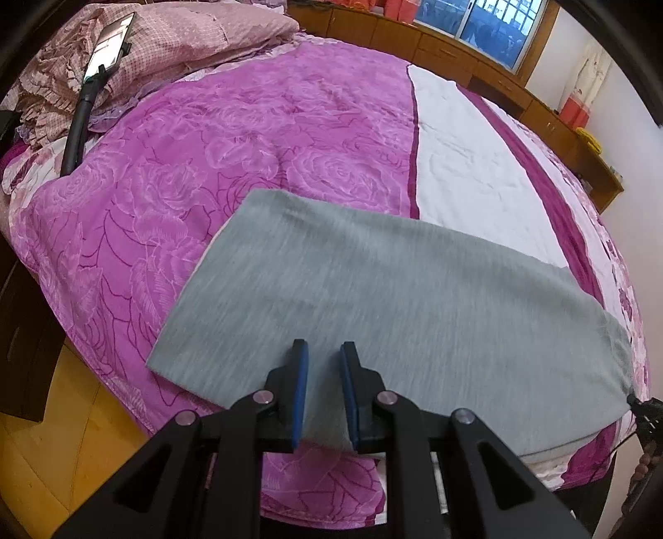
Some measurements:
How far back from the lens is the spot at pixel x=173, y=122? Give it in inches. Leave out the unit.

8.4

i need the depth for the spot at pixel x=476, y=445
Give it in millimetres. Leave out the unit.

50

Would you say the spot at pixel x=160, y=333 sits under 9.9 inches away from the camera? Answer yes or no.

Yes.

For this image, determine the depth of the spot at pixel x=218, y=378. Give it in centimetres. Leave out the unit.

10.6

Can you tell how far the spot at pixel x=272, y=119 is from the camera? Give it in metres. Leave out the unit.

0.245

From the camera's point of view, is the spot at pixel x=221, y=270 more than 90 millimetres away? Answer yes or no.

Yes.

